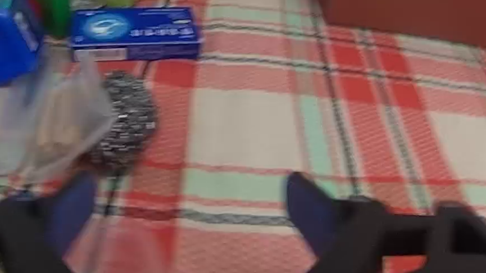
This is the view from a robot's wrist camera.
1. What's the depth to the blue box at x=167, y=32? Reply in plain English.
Along the camera's viewing axis, the blue box at x=167, y=32 is 360 millimetres out.
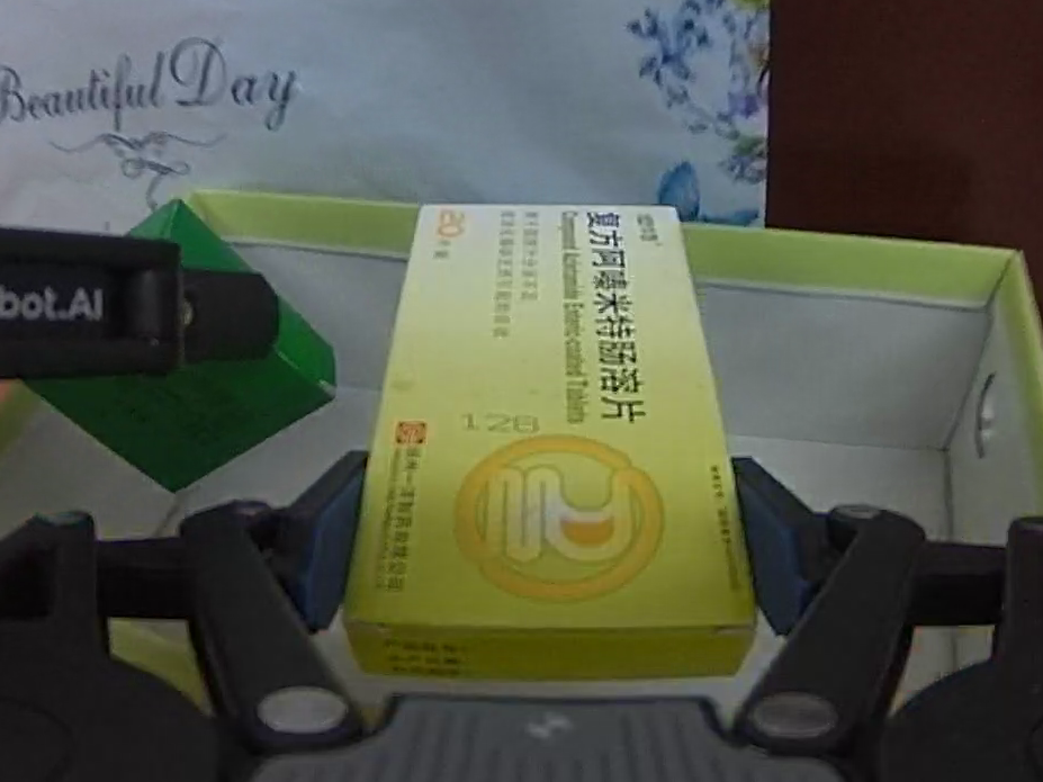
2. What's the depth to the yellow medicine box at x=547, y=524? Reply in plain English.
Along the camera's viewing axis, the yellow medicine box at x=547, y=524 is 122 millimetres out.
